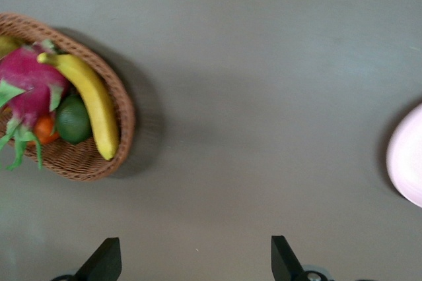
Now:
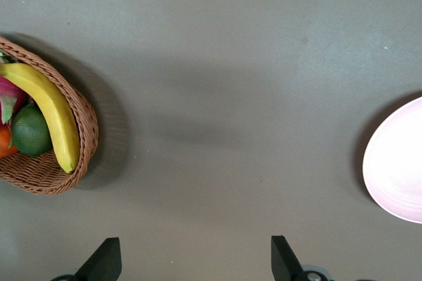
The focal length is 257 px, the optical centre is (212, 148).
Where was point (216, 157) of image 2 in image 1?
[248, 149]
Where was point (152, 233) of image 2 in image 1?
[180, 222]
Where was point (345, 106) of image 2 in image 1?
[373, 102]
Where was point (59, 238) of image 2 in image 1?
[87, 225]
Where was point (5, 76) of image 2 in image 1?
[56, 67]
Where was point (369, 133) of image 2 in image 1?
[395, 128]
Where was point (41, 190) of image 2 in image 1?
[78, 176]
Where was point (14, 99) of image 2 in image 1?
[61, 89]
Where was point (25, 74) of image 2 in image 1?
[74, 65]
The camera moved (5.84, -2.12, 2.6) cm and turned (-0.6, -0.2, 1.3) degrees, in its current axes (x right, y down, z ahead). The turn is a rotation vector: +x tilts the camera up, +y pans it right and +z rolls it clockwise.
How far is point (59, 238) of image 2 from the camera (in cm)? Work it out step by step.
Match in image 1: (87, 225)
Lens distortion: small
Without the rotation = (87, 225) rotated by (0.6, 0.2, -1.3) degrees = (90, 225)
Shift in x = 90 - 59 = 31 px
Pixels from centre = 90 - 212 = -122 px
Depth = (focal length * move right - pixels from centre * move ahead) / shift = (257 * 5.84 - (-122) * 2.6) / 31 = (1500.88 - (-317.2)) / 31 = 1818.08 / 31 = 58.6 cm
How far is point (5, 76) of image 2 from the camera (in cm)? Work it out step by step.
Match in image 1: (56, 67)
Lens distortion: small
Without the rotation = (56, 67) rotated by (0.6, 0.2, -1.3) degrees = (55, 68)
Shift in x = 55 - 5 = 50 px
Pixels from centre = 55 - 212 = -157 px
Depth = (focal length * move right - pixels from centre * move ahead) / shift = (257 * 5.84 - (-157) * 2.6) / 50 = (1500.88 - (-408.2)) / 50 = 1909.08 / 50 = 38.2 cm
